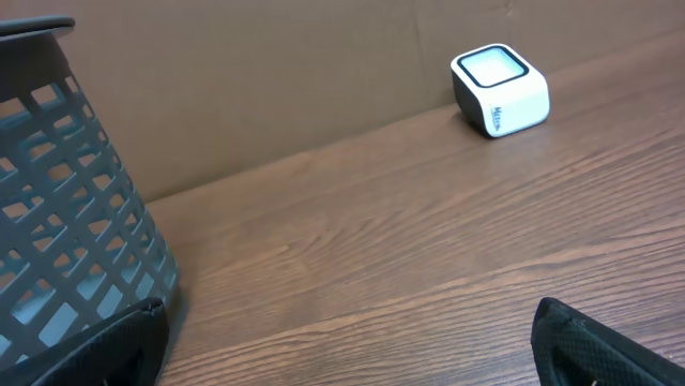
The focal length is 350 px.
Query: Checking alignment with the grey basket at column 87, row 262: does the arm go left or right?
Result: left
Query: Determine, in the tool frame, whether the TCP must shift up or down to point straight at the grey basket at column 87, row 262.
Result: down
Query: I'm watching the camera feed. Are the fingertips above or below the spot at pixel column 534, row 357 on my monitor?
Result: above
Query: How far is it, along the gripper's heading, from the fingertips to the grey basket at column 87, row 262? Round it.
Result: 13 centimeters
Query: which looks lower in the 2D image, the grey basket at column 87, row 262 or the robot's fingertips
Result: the robot's fingertips
